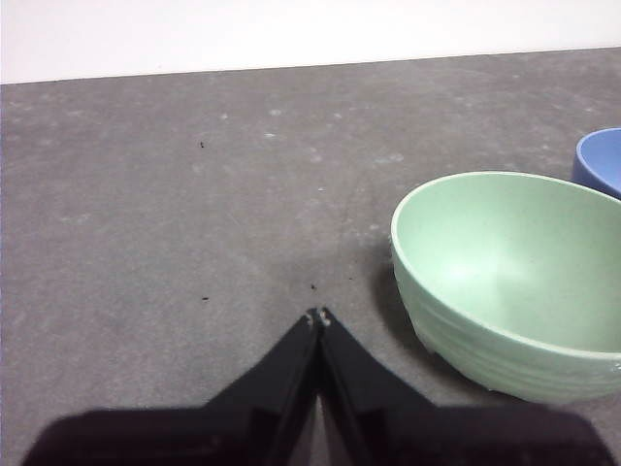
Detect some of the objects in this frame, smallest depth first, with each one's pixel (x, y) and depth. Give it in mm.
1. light green bowl: [513, 279], 294 mm
2. blue bowl: [597, 162], 343 mm

